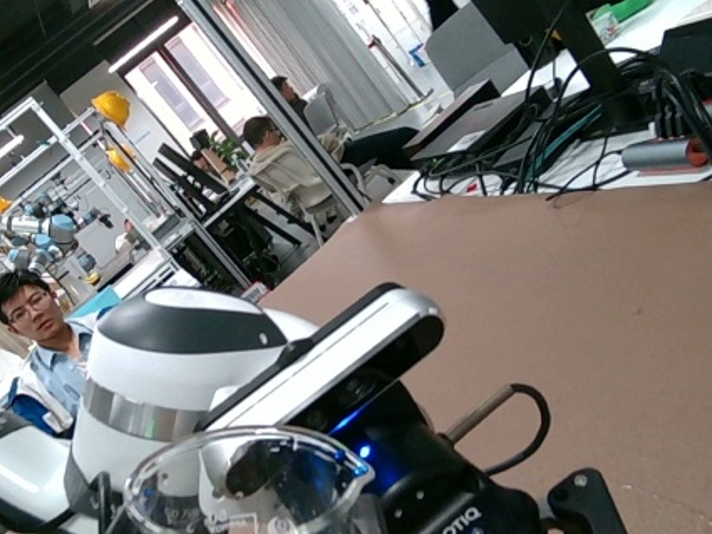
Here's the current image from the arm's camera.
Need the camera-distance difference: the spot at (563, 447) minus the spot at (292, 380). Estimated 8.0 inches.
